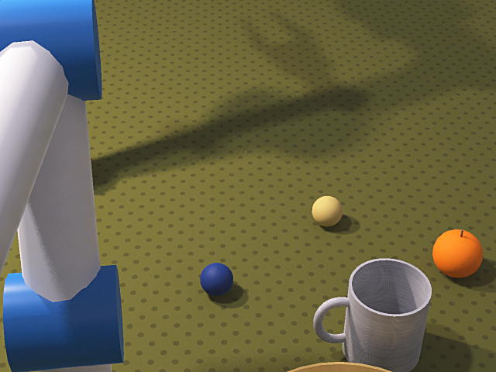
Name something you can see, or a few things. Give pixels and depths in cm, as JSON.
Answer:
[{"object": "ball", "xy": [327, 211], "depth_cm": 113.6}]

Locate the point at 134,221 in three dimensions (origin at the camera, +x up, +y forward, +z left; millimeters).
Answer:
(-46, 1168, 150)

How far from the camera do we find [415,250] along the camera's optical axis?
1126mm

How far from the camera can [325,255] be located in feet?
3.669

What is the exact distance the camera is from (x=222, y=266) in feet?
3.425

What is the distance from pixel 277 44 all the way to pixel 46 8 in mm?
880

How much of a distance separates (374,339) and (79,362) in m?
0.330

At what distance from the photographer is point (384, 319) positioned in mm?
908

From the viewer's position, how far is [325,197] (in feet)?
3.766

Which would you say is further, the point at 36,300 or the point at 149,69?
the point at 149,69

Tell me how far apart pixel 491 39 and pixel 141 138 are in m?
0.663

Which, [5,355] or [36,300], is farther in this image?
[5,355]

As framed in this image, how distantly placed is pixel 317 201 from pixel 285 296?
0.148 metres

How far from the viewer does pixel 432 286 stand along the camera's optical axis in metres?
1.076

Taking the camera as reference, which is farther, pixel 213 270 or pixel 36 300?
pixel 213 270

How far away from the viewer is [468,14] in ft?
5.367

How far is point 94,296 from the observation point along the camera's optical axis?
2.421 ft

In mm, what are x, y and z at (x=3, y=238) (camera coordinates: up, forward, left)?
(-35, 587, 162)
